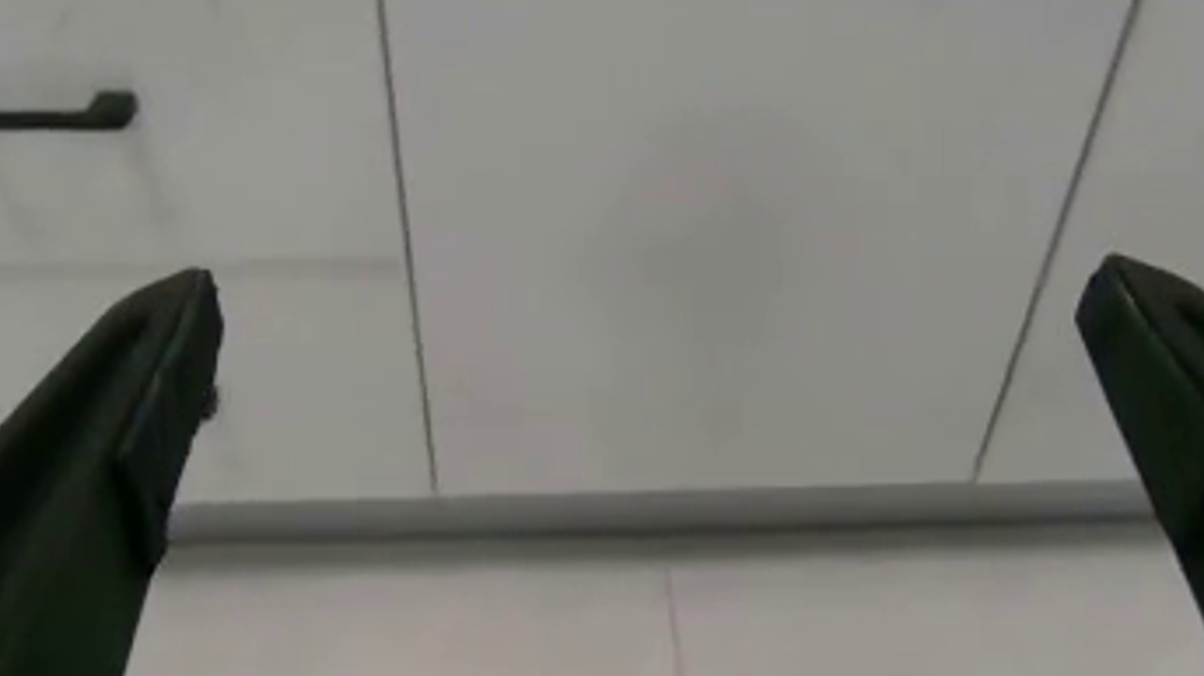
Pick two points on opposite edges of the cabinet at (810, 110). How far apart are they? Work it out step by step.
Physical size ~ 37.3 cm
Endpoints: (400, 110), (1090, 110)
Size in pixels = 1090 - 400 = 690 px
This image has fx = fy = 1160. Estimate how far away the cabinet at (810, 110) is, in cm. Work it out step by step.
Depth = focal length * physical size / size in pixels = 1160 * 37.3 / 690 = 62.7 cm
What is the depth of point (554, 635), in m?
0.841
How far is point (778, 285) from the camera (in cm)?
69.4
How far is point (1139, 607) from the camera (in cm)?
86.0
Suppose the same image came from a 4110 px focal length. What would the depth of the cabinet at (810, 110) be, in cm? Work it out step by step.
Depth = focal length * physical size / size in pixels = 4110 * 37.3 / 690 = 222.2 cm
